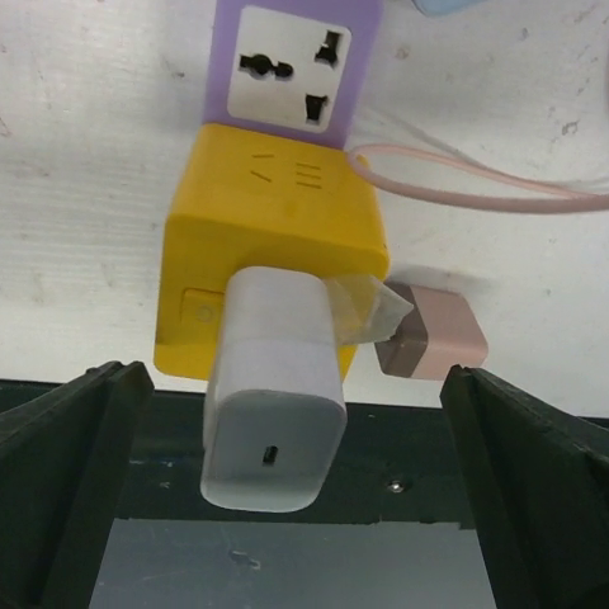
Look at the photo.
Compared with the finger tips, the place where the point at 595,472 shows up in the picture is lower.
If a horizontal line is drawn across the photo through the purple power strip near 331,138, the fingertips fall below it.
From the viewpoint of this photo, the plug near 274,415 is 114 mm away.
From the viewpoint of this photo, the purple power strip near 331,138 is 189 mm away.
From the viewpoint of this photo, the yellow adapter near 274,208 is 146 mm away.
